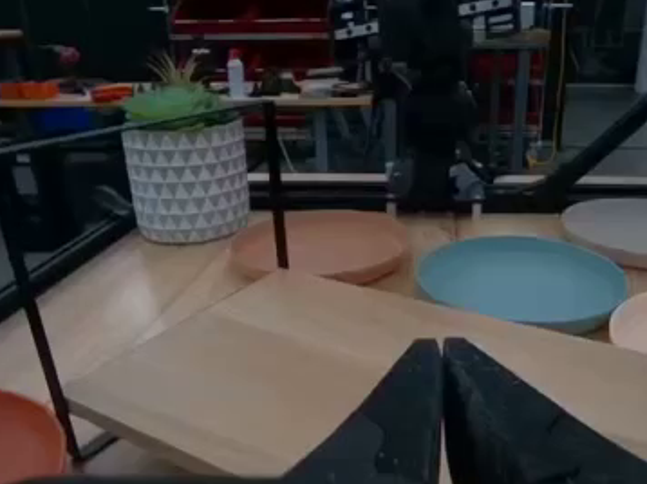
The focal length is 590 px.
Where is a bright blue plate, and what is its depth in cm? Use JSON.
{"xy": [530, 280], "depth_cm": 58.9}
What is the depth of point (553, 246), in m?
0.649
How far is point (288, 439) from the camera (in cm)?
28.9
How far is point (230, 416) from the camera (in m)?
0.306
